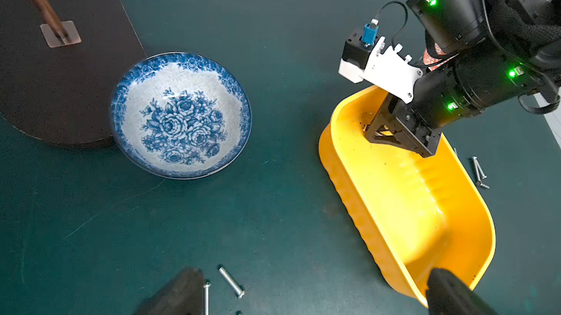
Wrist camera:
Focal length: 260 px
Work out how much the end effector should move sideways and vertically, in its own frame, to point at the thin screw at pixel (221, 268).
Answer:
Left: 9.2 centimeters, then down: 13.1 centimeters
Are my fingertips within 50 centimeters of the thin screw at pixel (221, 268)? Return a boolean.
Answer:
True
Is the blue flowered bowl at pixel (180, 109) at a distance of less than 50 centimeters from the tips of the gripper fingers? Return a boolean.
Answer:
True
